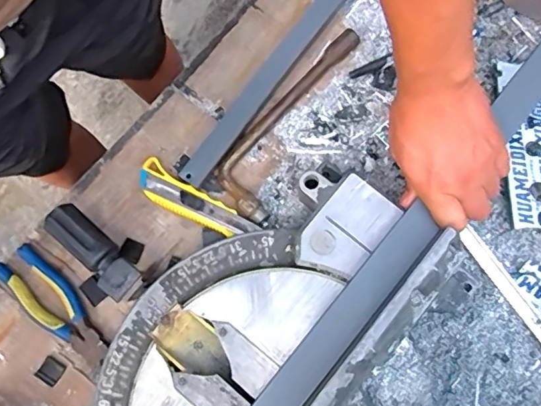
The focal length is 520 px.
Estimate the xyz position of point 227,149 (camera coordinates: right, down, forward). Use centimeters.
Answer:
(-5.0, -6.3, 61.7)

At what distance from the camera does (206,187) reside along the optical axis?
614 millimetres

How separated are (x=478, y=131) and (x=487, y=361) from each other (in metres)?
0.262

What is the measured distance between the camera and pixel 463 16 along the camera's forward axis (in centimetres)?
37.3

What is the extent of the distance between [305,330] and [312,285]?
0.045 m

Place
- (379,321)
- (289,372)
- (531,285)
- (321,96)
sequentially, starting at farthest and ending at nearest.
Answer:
(321,96) → (531,285) → (289,372) → (379,321)

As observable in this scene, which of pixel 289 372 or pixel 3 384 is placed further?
pixel 3 384

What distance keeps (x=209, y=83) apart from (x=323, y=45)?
152 mm

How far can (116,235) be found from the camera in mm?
604

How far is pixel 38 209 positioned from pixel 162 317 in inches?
37.74

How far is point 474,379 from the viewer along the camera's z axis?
0.546 m

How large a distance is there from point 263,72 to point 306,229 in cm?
22.5

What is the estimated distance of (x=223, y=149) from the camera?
0.617 meters

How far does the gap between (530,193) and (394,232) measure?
18.4 centimetres

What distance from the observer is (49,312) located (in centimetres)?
59.3

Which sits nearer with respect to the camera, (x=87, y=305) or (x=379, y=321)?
(x=379, y=321)

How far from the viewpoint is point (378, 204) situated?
0.524 meters

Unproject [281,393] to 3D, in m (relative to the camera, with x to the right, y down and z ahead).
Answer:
(0.011, 0.184, 0.501)

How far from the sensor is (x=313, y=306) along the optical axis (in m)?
0.513

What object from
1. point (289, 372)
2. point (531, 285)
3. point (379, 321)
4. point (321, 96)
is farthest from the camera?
point (321, 96)

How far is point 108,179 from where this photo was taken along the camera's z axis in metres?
0.619

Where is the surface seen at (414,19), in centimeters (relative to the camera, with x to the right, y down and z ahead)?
(10.7, -13.6, 37.9)
